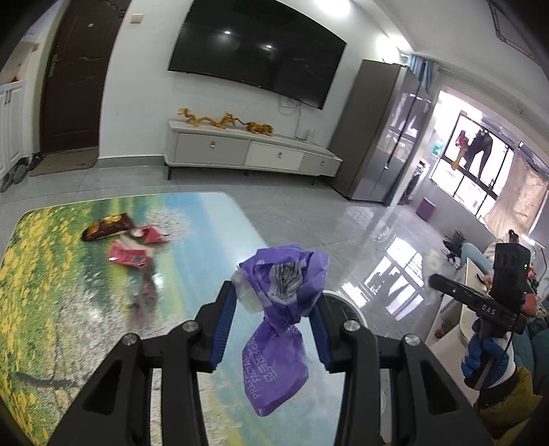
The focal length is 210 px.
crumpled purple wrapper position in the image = (x=280, y=329)
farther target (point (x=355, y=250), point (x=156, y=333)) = Point (x=355, y=250)
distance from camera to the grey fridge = 1.89 meters
